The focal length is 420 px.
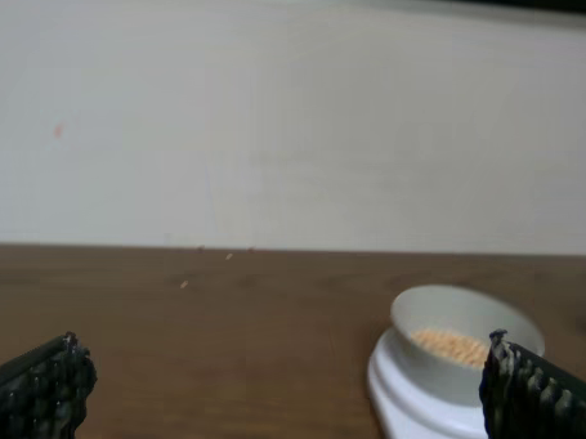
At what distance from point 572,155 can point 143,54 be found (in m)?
0.660

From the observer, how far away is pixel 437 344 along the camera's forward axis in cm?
37.7

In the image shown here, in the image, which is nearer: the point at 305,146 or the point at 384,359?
the point at 384,359

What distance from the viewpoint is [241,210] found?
2.017 ft

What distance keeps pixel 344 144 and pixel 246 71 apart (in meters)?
0.170

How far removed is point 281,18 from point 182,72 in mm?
145

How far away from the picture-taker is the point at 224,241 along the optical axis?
0.629 meters

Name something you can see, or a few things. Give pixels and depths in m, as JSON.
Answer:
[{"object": "scale", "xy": [416, 401], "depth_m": 0.323}, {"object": "pale wall", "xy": [287, 128], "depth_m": 0.582}, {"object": "bowl", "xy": [466, 350], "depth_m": 0.370}]

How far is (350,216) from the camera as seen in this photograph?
645mm

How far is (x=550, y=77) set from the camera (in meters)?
0.616

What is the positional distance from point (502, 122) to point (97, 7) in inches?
22.82

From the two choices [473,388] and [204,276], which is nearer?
[473,388]

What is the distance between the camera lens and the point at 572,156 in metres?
0.666

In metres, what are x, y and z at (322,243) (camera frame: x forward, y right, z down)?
(0.654, 0.046, 0.038)

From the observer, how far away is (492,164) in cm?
64.9

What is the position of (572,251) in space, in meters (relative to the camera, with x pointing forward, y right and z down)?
(0.731, 0.491, 0.057)

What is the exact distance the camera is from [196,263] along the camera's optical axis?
58.1 cm

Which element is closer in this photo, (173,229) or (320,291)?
(320,291)
